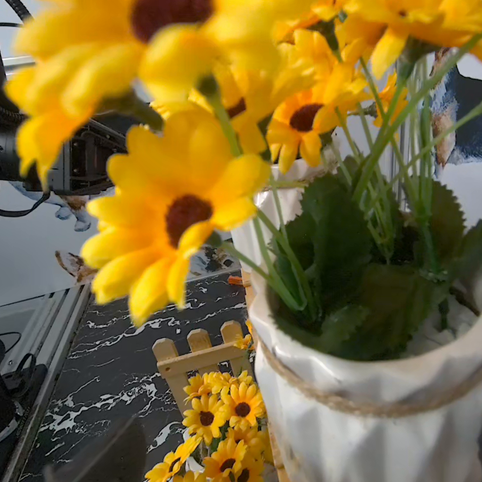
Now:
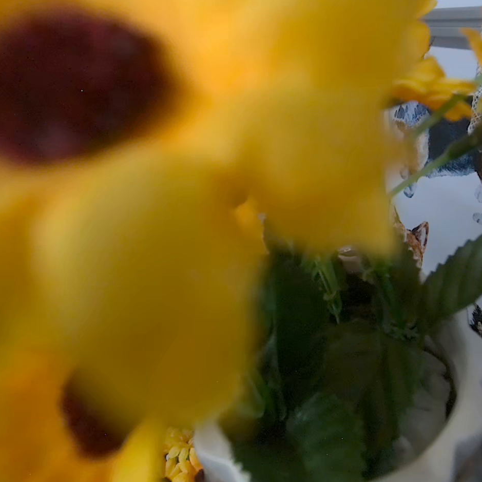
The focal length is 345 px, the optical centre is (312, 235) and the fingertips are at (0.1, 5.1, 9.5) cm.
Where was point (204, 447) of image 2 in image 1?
[253, 311]
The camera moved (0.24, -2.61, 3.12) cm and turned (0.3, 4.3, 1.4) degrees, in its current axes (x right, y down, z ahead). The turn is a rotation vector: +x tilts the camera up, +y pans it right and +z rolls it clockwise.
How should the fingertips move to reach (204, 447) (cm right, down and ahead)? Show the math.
In image 1: (253, 311)
Lens distortion: small
Corrected for the turn = (253, 311) rotated by (-0.3, -4.3, -1.4) degrees = (228, 316)
Parallax in y = 316 - 447 = -131 px
Pixels from centre = 316 - 235 = 81 px
Depth = (focal length × move down - pixels from centre × move ahead) / parallax = (345 × (-2.61) - 81 × 3.12) / (-131) = (-900.45 - 252.72) / (-131) = -1153.17 / (-131) = 8.8 cm
Right of the camera ≈ -2.7 cm
Down from the camera ≈ 5.0 cm
Offset = (right, down, depth) - fingertips = (-2.7, 5.0, 8.8) - (0.1, 5.1, 9.5) = (-2.8, -0.1, -0.7) cm
Between the fingers? maybe
